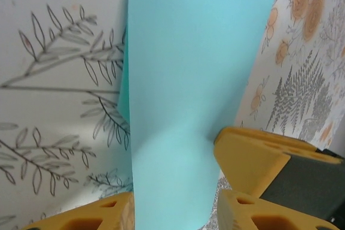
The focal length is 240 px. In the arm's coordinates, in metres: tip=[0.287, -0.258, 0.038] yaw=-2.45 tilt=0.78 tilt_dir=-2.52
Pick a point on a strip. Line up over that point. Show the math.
Strip: pixel (186, 90)
Going straight down, the gripper lands at: (134, 169)
Error right in the image ≈ 0.033 m
Error up in the image ≈ 0.030 m
Image right, in the arm's axes = (cos(yaw), sin(yaw)) = (cos(-2.45), sin(-2.45)) = (-0.770, -0.638)
Image up, in the arm's axes = (-sin(yaw), cos(yaw)) = (0.638, -0.770)
Move = error right · image right + error up · image up = 0.033 · (-0.770, -0.638) + 0.030 · (0.638, -0.770) = (-0.006, -0.044) m
New position = tip + move = (0.287, -0.258) + (-0.006, -0.044) = (0.281, -0.302) m
Length of the move = √((-0.006)² + (-0.044)²) = 0.044 m
Already lined up (within 0.02 m)? 0.044 ≥ 0.02, so no
